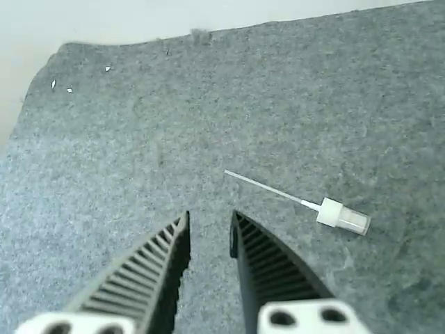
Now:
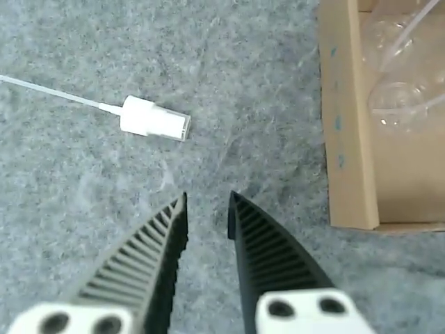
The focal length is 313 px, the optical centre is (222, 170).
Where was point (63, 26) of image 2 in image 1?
[275, 147]
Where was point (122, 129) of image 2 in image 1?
[317, 220]
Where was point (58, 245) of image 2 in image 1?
hidden
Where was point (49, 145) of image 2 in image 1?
[260, 224]
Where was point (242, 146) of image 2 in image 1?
[412, 246]
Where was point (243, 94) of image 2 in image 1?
[413, 204]
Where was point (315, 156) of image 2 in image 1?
out of view
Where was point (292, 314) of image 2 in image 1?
on the gripper
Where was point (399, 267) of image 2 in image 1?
out of view
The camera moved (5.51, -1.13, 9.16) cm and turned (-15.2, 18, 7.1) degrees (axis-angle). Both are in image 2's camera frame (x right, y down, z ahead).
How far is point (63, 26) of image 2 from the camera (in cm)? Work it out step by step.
In image 1: (275, 147)
Lens distortion: small
Without the rotation = (275, 147) rotated by (15.2, -18, -7.1) degrees = (167, 59)
Shift in x = 167 − 63 = 104 px
Pixels from centre = 167 − 222 = -55 px
Depth = (focal length × move right − pixels from centre × move ahead) ÷ shift = (313 × 5.51 − (-55) × 9.16) ÷ 104 = (1724.63 − (-503.8)) ÷ 104 = 2228.43 ÷ 104 = 21.4 cm
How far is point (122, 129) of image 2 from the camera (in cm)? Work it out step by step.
In image 1: (317, 220)
Lens distortion: small
Without the rotation = (317, 220) rotated by (15.2, -18, -7.1) degrees = (216, 130)
Shift in x = 216 − 122 = 94 px
Pixels from centre = 216 − 222 = -6 px
Depth = (focal length × move right − pixels from centre × move ahead) ÷ shift = (313 × 5.51 − (-6) × 9.16) ÷ 94 = (1724.63 − (-54.96)) ÷ 94 = 1779.59 ÷ 94 = 18.9 cm
